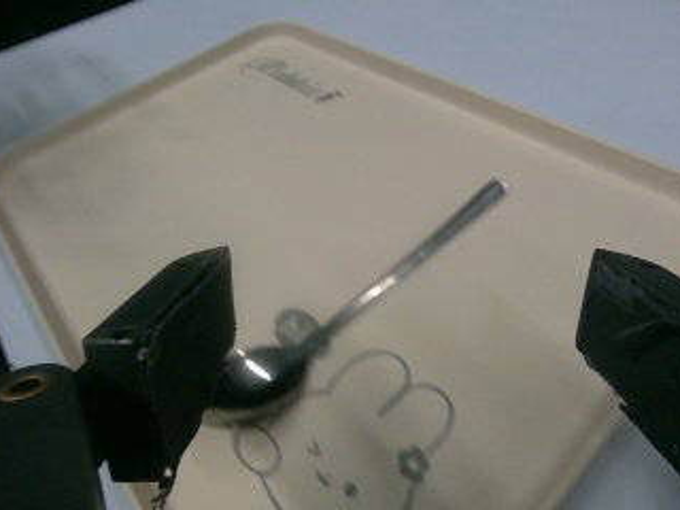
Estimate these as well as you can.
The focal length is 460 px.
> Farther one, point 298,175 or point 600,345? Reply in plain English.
I think point 298,175.
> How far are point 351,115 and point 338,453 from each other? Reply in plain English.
Looks like 217 mm.
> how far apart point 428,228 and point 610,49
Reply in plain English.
About 213 mm, straight-line.
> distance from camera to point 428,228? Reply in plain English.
Roughly 233 mm.
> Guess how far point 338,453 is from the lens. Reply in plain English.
Maybe 169 mm.
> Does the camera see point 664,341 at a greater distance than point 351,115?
No
